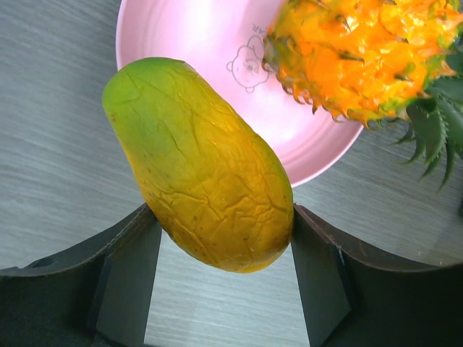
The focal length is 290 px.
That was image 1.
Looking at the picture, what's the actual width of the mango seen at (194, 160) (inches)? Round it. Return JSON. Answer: {"answer_in": 2}
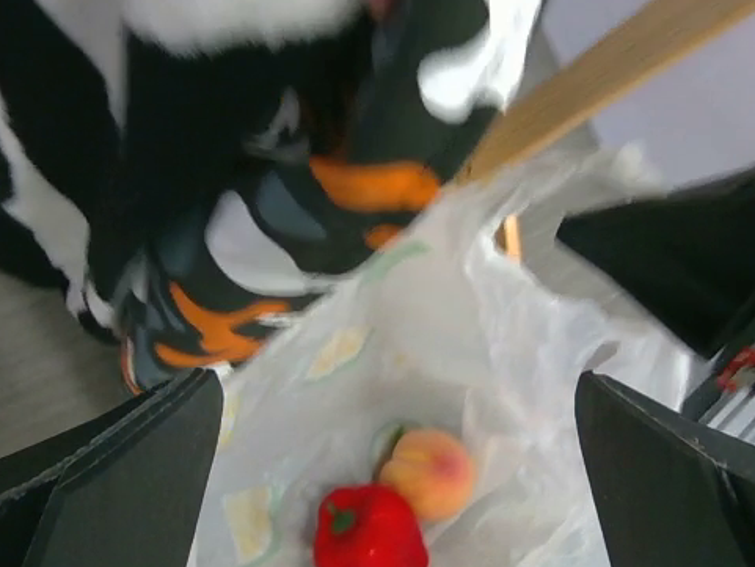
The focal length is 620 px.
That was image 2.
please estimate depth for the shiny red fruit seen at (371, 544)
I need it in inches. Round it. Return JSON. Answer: {"answer_in": 17}
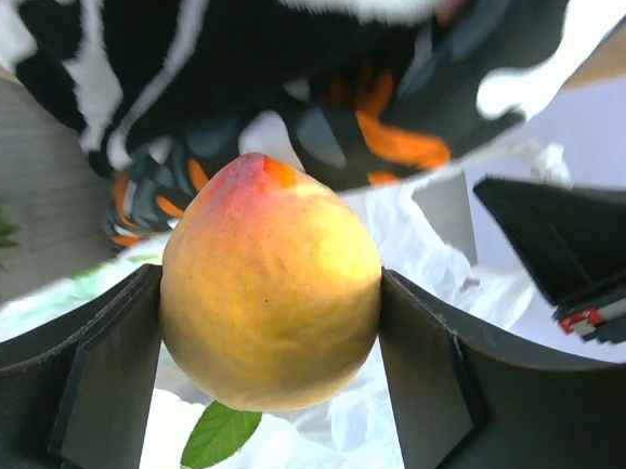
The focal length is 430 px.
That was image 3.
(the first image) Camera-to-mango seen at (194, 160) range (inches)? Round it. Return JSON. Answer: {"answer_in": 4}
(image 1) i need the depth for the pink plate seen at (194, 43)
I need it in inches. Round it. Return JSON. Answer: {"answer_in": 8}
